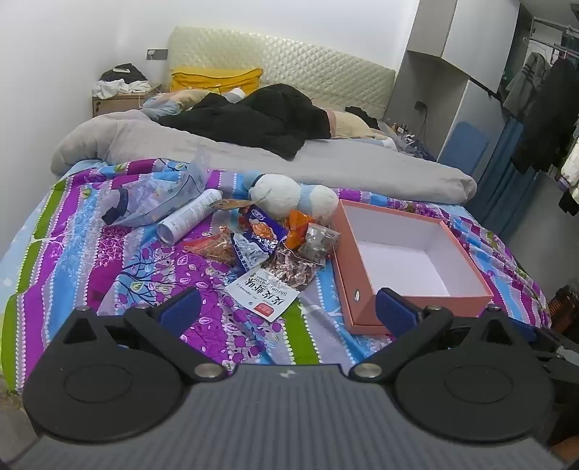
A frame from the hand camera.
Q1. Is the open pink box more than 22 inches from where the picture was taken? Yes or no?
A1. yes

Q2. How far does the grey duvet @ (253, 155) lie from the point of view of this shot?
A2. 35.9 inches

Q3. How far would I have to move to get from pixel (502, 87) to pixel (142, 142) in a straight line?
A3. 107.5 inches

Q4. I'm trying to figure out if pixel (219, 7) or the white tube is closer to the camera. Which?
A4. the white tube

